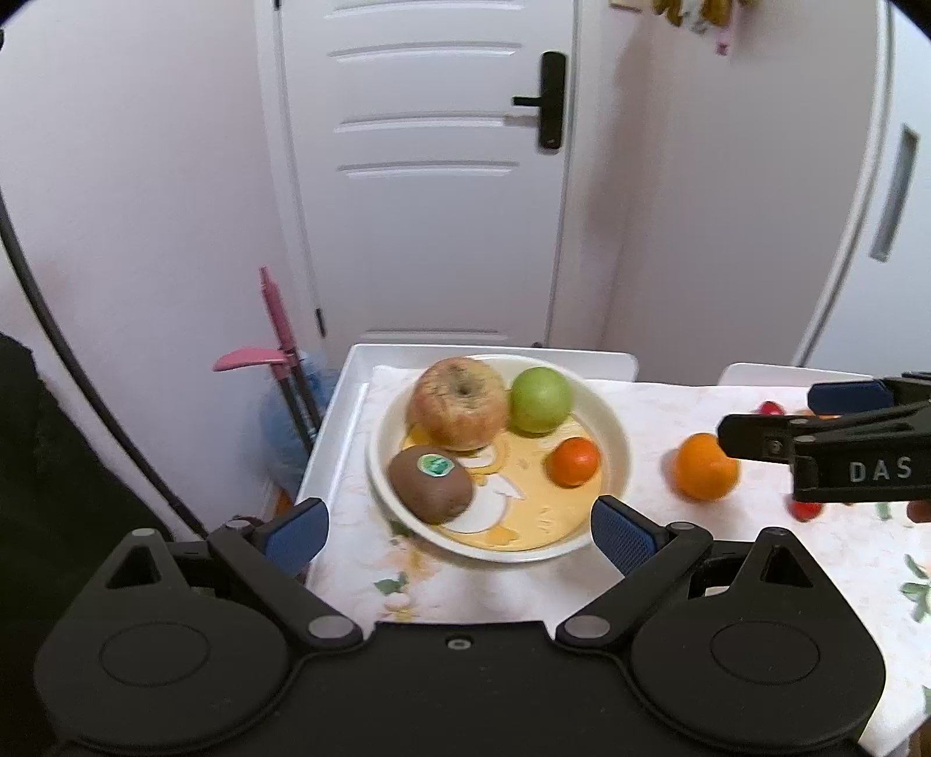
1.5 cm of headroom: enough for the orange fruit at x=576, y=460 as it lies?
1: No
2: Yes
1
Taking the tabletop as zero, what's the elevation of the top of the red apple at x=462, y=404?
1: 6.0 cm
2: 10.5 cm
1
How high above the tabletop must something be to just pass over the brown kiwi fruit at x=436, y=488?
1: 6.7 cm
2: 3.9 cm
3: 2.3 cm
2
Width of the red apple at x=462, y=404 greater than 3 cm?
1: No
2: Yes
2
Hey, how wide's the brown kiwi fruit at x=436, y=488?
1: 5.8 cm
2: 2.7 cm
1
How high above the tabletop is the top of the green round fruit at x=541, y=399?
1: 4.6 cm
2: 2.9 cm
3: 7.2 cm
1
